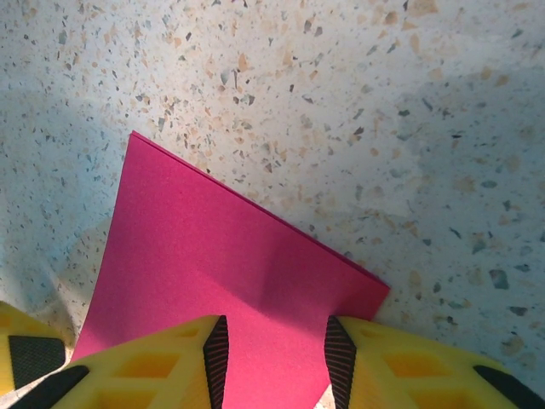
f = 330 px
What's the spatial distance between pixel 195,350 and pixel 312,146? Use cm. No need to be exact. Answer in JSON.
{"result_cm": 5}

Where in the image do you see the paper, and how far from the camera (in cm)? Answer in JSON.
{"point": [213, 256], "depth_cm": 11}

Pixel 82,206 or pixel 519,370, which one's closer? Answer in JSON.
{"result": "pixel 519,370"}

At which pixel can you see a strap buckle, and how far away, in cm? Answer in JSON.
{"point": null, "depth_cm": null}

